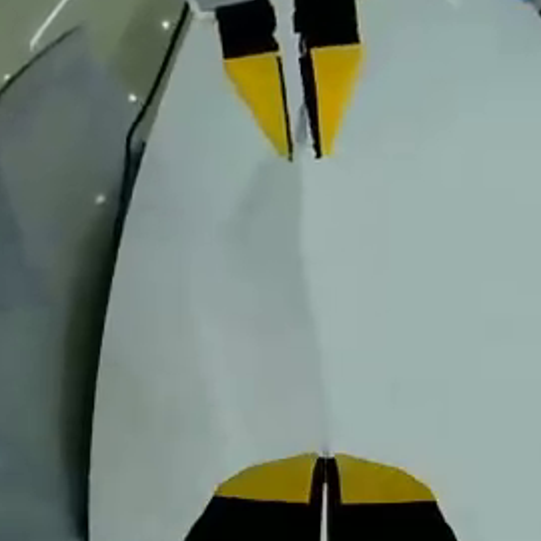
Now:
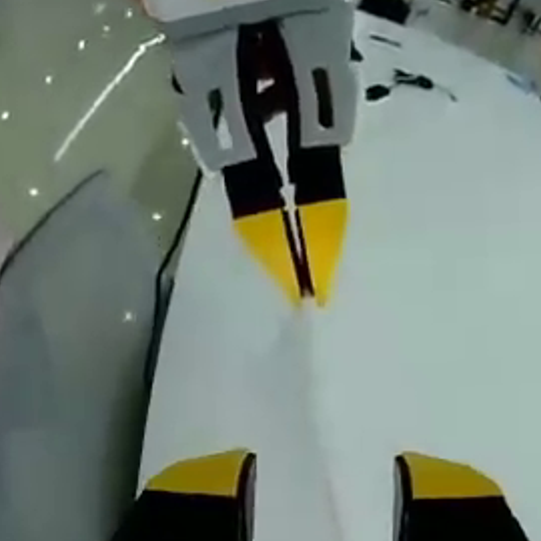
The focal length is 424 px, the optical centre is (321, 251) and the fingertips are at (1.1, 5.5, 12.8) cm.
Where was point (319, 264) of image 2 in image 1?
[326, 108]
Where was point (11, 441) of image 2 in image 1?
out of view
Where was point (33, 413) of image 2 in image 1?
out of view
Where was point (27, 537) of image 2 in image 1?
out of view
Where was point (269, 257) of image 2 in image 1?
[259, 108]
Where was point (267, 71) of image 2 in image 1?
out of view
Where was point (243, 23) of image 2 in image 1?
out of view
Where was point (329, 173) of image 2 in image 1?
[342, 21]
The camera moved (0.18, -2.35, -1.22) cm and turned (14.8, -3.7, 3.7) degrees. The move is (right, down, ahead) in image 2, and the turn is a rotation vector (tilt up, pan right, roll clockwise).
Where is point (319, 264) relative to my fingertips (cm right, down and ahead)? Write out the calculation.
Match in image 1: (326, 108)
Lens distortion: too large to triangulate
Estimated depth ≈ 18.1 cm
Right of the camera = (x - centre x) × depth / focal length = (319 - 321) × 18.1 / 424 = -0.1 cm
Down from the camera = (y - centre y) × depth / focal length = (264 - 251) × 18.1 / 424 = 0.6 cm
From the fingertips = (right, down, depth) - fingertips = (-0.1, 0.6, 18.1) - (1.1, 5.5, 12.8) = (-1.2, -4.9, 5.3) cm
Would closing now pinch that exact spot? no
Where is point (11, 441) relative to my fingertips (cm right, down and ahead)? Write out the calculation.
Match in image 1: out of view, so can't triangulate
Estimated depth ≈ 21.4 cm
Right of the camera ≈ -21.6 cm
Down from the camera ≈ 13.3 cm
From the fingertips = (right, down, depth) - fingertips = (-21.6, 13.3, 21.4) - (1.1, 5.5, 12.8) = (-22.7, 7.8, 8.6) cm
Would closing now pinch that exact spot? no
